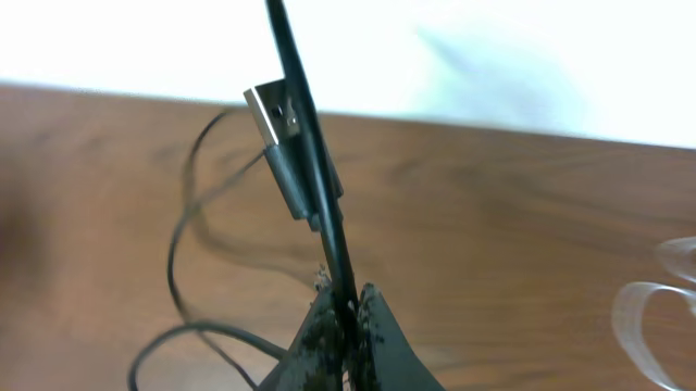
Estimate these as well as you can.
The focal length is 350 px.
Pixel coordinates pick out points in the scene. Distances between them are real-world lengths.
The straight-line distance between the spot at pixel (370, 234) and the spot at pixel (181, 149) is 31.0 cm.
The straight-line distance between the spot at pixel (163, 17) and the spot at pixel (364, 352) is 43.5 cm.
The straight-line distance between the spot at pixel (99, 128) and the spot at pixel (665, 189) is 82.0 cm.
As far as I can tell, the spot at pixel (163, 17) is 38.1 cm from the camera.
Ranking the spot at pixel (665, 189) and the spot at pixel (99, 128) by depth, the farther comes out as the spot at pixel (99, 128).
